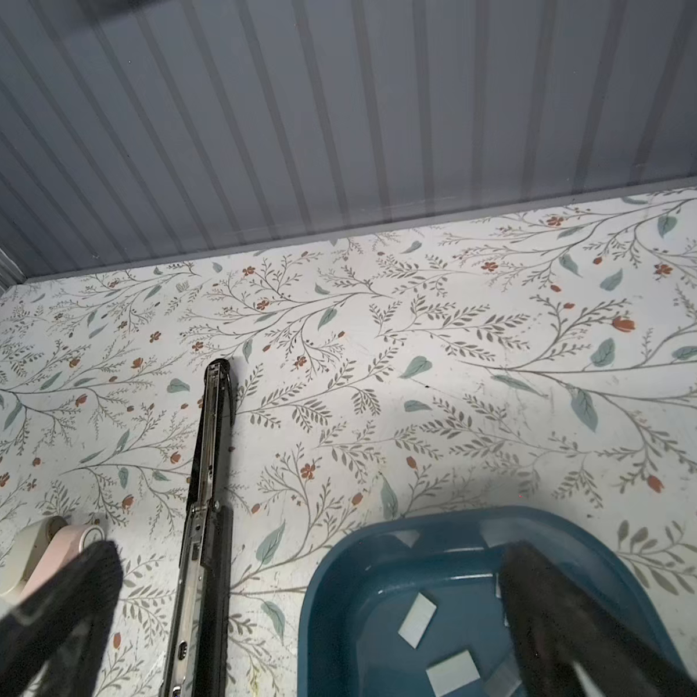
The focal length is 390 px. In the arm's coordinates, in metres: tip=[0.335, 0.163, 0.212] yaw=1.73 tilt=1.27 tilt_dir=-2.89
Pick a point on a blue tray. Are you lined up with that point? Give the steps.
Blue tray: at (434, 555)
Where the gripper would land, going straight down: (398, 675)
Error right in the image ~ 0.034 m
Error up in the image ~ 0.051 m
Image right, in the arm's axes = (cos(yaw), sin(yaw)) = (cos(1.73), sin(1.73)) = (-0.159, 0.987)
Image up, in the arm's axes = (-sin(yaw), cos(yaw)) = (-0.987, -0.159)
Move = error right * image right + error up * image up = 0.034 * (-0.159, 0.987) + 0.051 * (-0.987, -0.159) = (-0.056, 0.025) m
New position = tip + move = (0.335, 0.163) + (-0.056, 0.025) = (0.279, 0.188) m
Length of the move = sqrt((-0.056)**2 + 0.025**2) = 0.061 m
Lined up (within 0.02 m)? 0.061 >= 0.02, so no
